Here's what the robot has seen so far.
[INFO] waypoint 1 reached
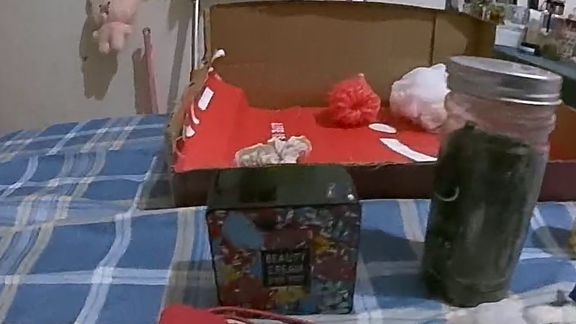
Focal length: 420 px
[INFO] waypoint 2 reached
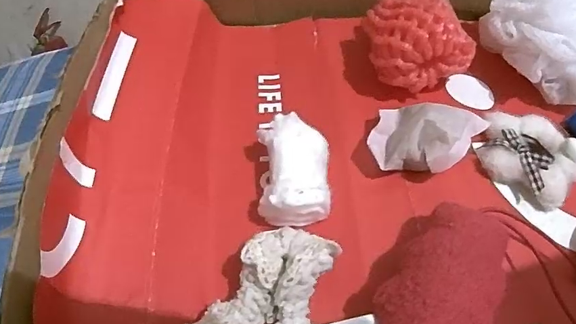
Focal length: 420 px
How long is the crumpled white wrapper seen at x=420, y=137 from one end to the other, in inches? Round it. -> 2 inches.
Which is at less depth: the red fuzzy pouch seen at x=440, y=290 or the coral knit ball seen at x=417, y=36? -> The red fuzzy pouch.
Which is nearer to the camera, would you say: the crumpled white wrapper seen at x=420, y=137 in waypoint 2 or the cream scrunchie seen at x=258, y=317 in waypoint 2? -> The cream scrunchie.
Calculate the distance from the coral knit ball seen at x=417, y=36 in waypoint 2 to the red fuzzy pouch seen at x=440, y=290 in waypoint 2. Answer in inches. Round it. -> 5 inches.
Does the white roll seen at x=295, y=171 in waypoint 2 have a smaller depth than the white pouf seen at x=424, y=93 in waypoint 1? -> Yes.
